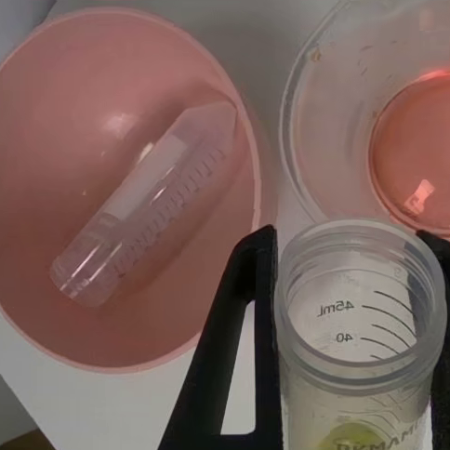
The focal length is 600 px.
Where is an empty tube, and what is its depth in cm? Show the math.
Location: (148, 202)
Opposite edges: (124, 179), (174, 222)
Span in the image = √((174 − 124)² + (222 − 179)²) = 66 px
Real span ≈ 3.1 cm
Distance from the camera = focal length × real span ÷ span in the image = 600 × 3.1 ÷ 66 = 28.2 cm
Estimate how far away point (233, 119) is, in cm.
27.3
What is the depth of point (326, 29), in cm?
17.9
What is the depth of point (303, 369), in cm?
10.0
